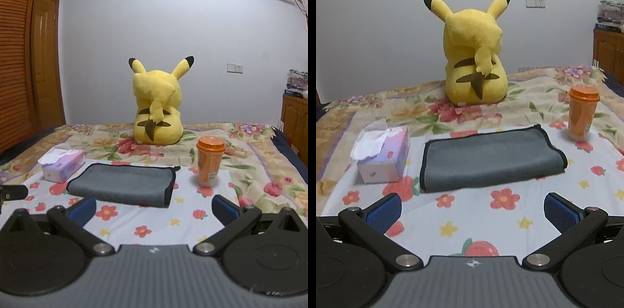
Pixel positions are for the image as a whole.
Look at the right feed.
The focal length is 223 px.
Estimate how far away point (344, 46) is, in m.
1.487
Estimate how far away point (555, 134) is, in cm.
57.5
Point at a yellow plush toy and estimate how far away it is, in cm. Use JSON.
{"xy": [475, 56], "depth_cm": 71.2}
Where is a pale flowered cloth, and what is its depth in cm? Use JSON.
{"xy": [531, 205], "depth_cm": 37.4}
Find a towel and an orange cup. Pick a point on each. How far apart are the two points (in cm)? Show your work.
Towel: at (490, 157), depth ≈ 48.2 cm
Orange cup: at (582, 113), depth ≈ 49.5 cm
Offset across the image ≈ 25.3 cm
Depth offset = 49.5 − 48.2 = 1.3 cm
Distance = √(offset across the image² + depth offset²) = √(25.3² + 1.3²) = 25.3 cm
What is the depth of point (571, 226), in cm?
10.1
